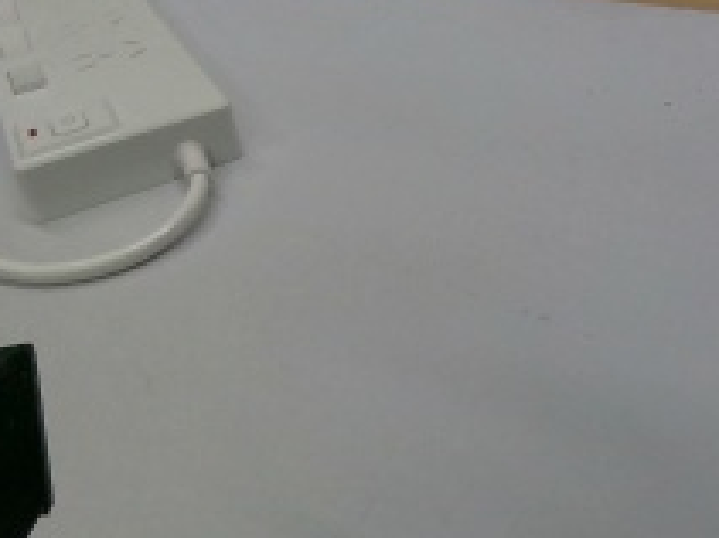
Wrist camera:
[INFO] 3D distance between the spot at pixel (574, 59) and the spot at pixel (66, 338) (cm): 25.3
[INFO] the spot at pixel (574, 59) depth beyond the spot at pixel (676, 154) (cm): 6.6
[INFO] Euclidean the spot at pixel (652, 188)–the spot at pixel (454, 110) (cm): 9.1
